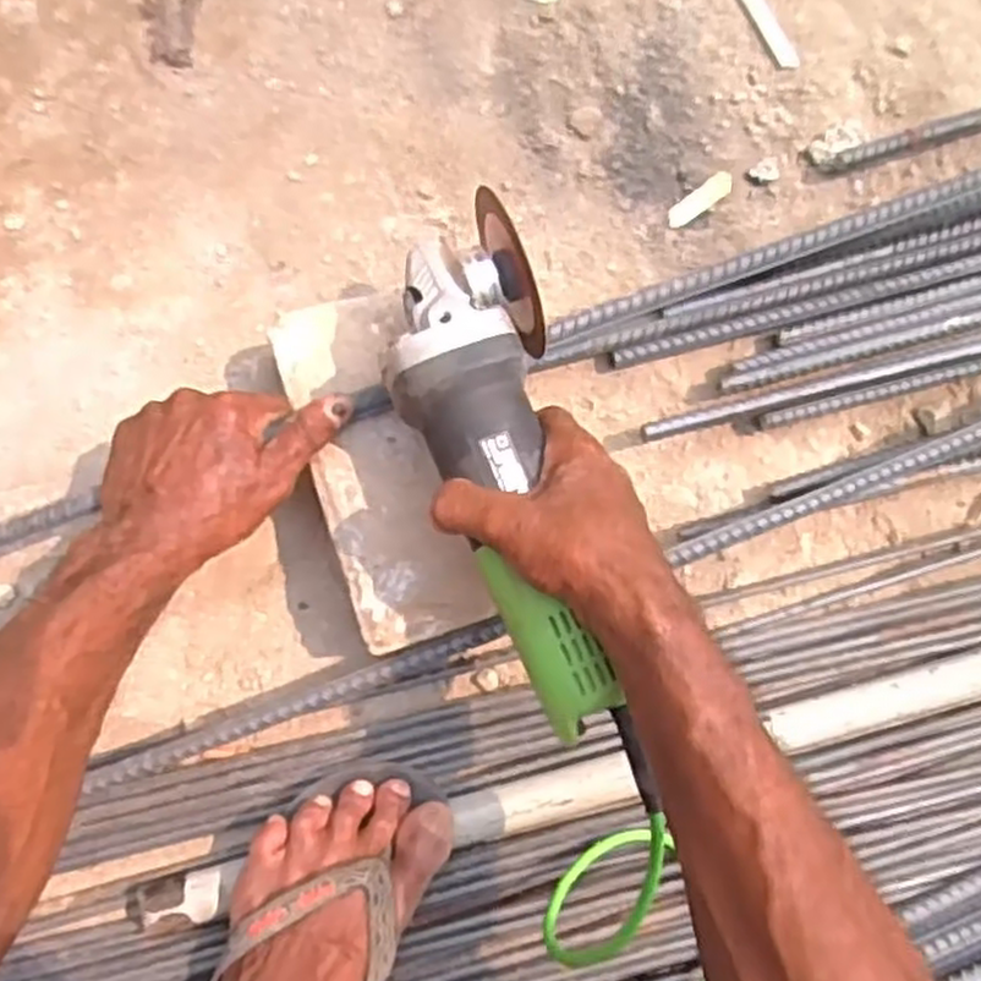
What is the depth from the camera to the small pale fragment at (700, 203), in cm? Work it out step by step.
Opposite edges: (668, 226), (732, 176)
True size across the view ~ 5.8 cm
Size in pixels = sqrt((732 - 668)**2 + (226 - 176)**2) = 81 px
Focal length ~ 910 px
Distance from the camera = focal length * true size / size in pixels = 910 * 5.8 / 81 = 65.2 cm
